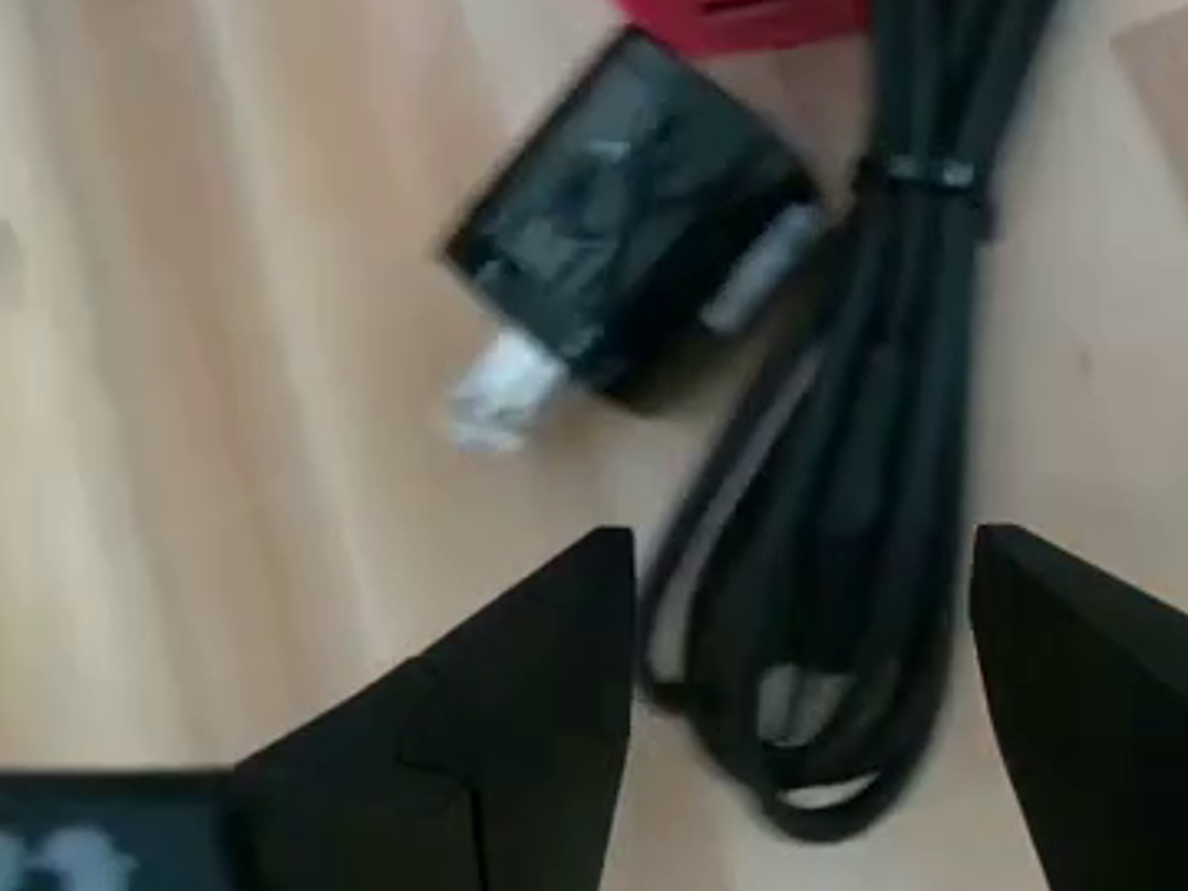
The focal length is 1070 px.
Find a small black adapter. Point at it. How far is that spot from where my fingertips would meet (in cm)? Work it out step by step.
Where the fingertips would meet: pixel (815, 577), depth ≈ 11.0 cm
Small black adapter: pixel (648, 219), depth ≈ 12.6 cm
Forward = object depth - fingertip depth = 12.6 - 11.0 = 1.6 cm
Right of the fingertips ≈ -1.8 cm
Down from the fingertips ≈ -3.9 cm
Straight-line distance = sqrt(forward^2 + right^2 + down^2) = sqrt(1.6^2 + (-1.8)^2 + (-3.9)^2) = 4.6 cm
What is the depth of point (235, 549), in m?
0.168
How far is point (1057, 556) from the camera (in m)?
0.096
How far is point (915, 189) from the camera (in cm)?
13.4
